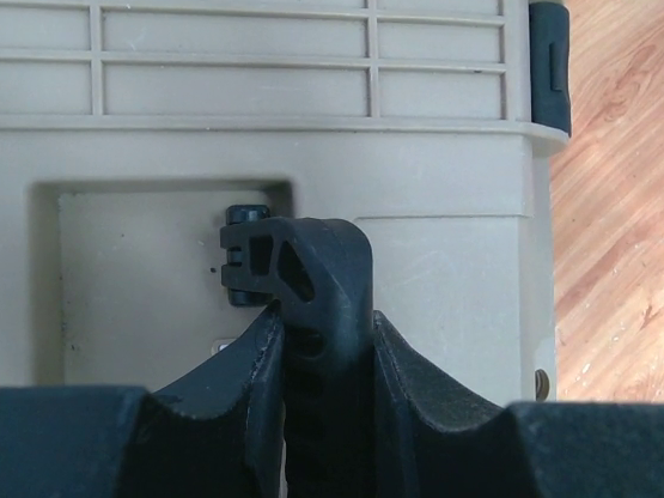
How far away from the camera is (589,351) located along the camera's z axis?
1.310ft

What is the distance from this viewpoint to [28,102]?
164 millimetres

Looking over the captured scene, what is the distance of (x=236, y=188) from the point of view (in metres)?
0.176

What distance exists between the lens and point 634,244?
40.5 centimetres

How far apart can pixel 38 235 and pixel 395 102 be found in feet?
0.473

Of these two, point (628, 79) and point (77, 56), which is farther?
point (628, 79)

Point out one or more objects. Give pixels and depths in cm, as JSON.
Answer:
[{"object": "handle", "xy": [315, 266], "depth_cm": 11.4}]

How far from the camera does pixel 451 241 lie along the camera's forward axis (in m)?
0.188

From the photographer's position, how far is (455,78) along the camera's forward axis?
19.1 cm

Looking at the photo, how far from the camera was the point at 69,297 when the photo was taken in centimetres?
17.1

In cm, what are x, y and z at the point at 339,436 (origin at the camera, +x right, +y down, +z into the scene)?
(0.2, 4.4, 10.9)

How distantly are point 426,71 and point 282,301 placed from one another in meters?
0.119

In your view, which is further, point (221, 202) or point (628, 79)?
point (628, 79)

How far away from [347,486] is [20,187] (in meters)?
0.150

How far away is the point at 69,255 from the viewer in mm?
172

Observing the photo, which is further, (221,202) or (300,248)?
(221,202)

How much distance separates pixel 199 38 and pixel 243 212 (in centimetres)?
6.9

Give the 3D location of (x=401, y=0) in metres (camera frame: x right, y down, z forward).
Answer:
(0.028, -0.100, 0.189)
